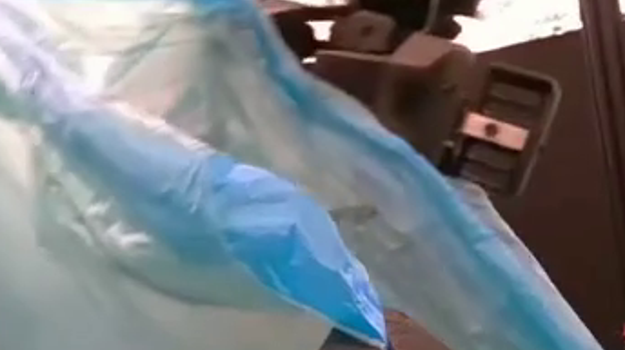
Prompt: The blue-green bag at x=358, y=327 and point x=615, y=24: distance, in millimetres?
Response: 677mm.

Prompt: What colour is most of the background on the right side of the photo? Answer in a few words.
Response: dark brown

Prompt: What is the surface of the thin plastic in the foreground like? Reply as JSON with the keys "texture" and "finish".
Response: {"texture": "wrinkled", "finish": "shiny"}

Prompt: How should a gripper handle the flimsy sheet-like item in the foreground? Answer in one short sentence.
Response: Pinch a gathered fold of it and lift gently so it doesn't tear or snag.

